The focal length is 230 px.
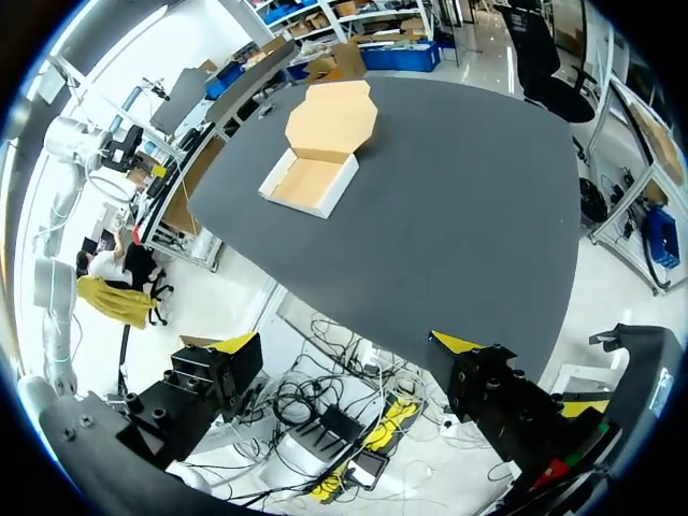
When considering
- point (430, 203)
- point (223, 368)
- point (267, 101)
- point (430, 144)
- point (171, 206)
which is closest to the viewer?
point (223, 368)

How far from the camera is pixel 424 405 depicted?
831mm

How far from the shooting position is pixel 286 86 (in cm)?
210.4

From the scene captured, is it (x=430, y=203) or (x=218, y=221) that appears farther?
(x=218, y=221)

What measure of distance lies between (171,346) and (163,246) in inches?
47.99

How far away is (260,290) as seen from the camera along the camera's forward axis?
141.2cm

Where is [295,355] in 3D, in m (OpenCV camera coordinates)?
(-0.265, 0.503, 1.080)

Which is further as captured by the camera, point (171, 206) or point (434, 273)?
point (171, 206)

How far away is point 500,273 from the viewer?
0.286 metres

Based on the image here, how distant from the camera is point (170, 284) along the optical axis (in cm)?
197.7

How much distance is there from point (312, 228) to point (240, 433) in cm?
97.8

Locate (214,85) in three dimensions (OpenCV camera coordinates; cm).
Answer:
(-135.7, -178.0, 151.6)

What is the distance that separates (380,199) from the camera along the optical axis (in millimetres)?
407

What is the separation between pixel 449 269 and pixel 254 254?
0.401m

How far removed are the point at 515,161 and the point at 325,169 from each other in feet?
1.372

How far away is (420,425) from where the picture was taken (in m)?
0.798

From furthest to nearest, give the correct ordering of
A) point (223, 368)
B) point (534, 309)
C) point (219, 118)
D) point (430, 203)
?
point (219, 118)
point (430, 203)
point (534, 309)
point (223, 368)

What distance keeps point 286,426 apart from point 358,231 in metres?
1.091

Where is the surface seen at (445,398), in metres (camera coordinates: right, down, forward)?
(0.452, 0.636, 0.815)

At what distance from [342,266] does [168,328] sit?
2.462 metres

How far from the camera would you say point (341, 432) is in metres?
0.836

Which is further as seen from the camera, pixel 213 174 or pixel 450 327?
pixel 213 174

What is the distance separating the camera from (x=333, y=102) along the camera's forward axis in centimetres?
43.2
